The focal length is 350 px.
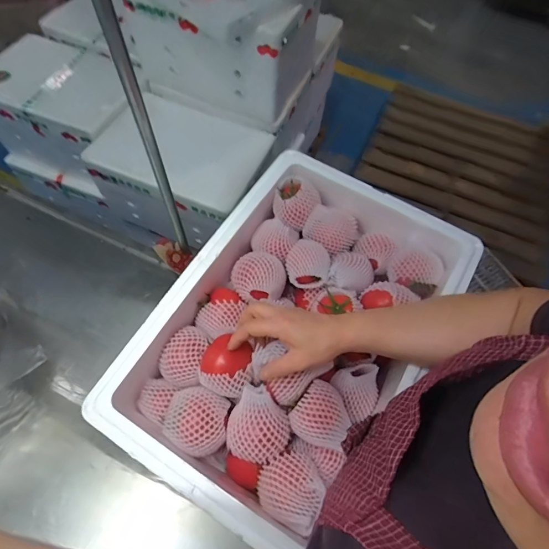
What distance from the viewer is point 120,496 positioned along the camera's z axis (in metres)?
0.628

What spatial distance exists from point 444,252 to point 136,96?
0.492 m

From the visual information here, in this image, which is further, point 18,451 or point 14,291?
point 14,291

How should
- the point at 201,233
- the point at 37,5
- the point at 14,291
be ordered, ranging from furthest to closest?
the point at 37,5
the point at 201,233
the point at 14,291

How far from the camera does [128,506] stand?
0.623 m

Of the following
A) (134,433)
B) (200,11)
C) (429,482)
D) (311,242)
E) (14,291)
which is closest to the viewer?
(429,482)

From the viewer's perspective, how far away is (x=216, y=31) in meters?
0.925

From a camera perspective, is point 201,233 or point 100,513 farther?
point 201,233

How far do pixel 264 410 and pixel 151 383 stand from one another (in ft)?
0.597

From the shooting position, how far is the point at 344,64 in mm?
2172

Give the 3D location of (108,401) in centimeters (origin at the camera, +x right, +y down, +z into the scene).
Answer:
(-20.7, 15.8, 43.6)

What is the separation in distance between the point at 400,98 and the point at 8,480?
7.962 feet

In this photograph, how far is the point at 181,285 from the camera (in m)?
0.514

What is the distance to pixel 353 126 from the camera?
6.320ft

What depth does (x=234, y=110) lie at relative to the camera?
118.3 centimetres

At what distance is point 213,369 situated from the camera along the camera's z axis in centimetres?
46.2

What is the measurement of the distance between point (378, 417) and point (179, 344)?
0.935ft

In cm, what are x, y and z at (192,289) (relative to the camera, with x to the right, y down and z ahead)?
(-12.2, 2.3, 52.1)

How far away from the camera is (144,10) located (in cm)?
97.8

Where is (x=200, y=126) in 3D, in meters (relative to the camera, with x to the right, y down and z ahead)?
(-0.237, -0.475, 1.122)

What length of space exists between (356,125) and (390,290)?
1.669m

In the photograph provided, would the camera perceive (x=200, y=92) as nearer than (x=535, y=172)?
Yes

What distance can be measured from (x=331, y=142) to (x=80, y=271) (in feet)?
4.864
